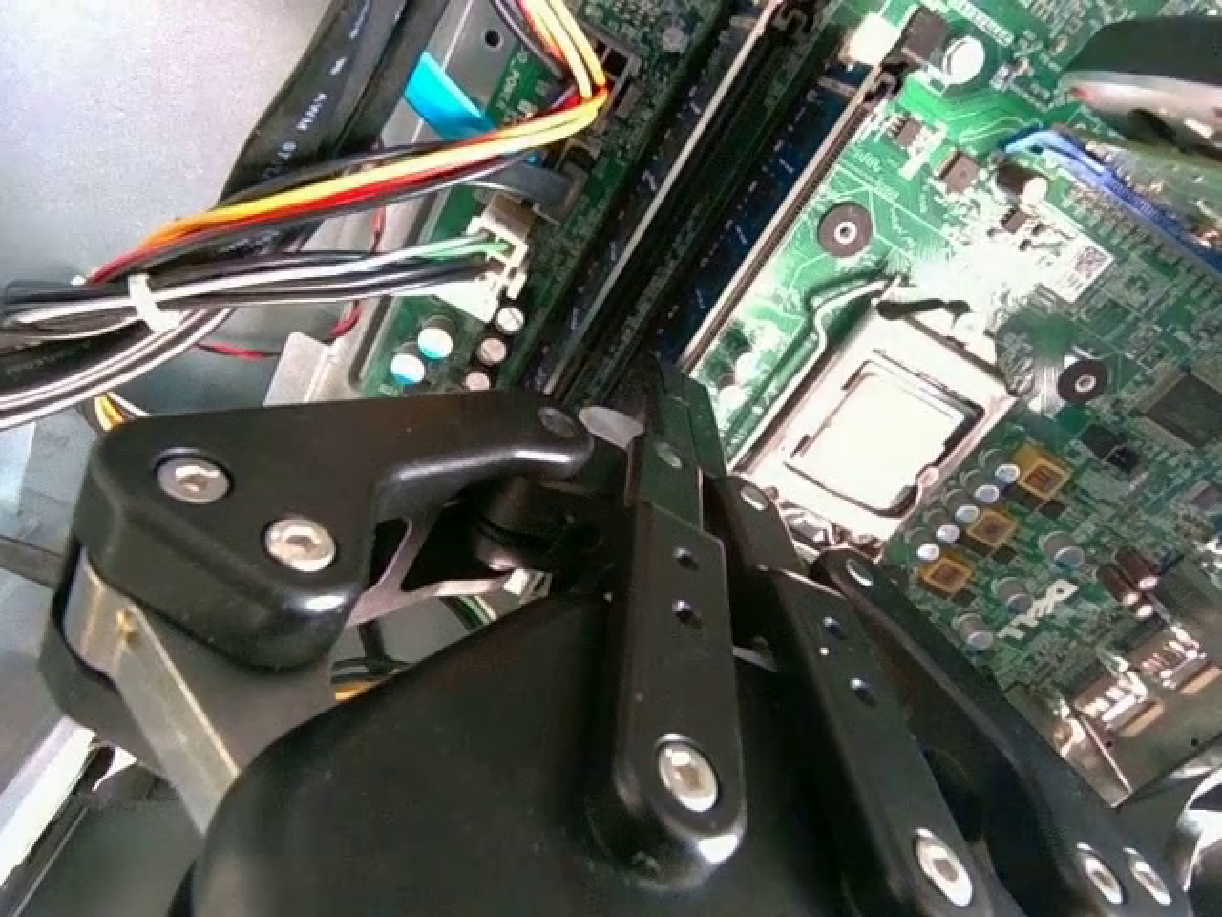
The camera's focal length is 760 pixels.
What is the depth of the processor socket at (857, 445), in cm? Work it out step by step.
True size ≈ 5.5 cm
Edges: (800, 505), (957, 344)
Size in pixels = √((957 - 800)² + (505 - 344)²) = 225 px
Depth = focal length × true size / size in pixels = 760 × 5.5 / 225 = 18.6 cm
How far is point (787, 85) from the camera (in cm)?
14.3
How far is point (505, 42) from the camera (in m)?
0.148
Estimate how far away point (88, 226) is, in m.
0.180
